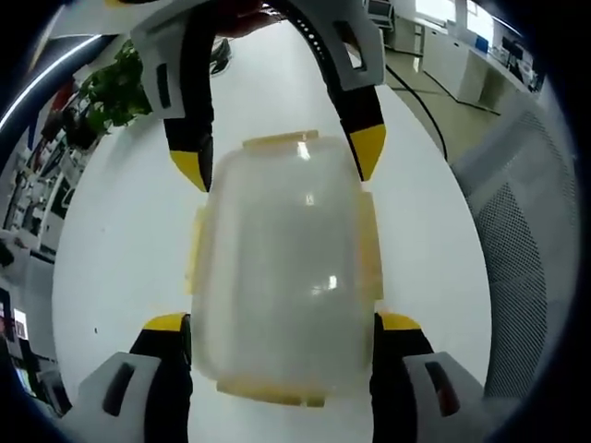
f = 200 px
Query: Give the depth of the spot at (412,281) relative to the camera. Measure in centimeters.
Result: Somewhere near 14.8 centimeters.
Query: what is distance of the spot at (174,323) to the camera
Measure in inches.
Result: I'd say 3.1 inches.
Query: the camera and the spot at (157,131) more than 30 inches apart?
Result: no
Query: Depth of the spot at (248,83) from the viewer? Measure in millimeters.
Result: Estimated at 353 millimeters.
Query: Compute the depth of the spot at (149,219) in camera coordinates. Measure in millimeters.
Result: Around 246 millimeters.
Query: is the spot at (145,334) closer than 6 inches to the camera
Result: yes
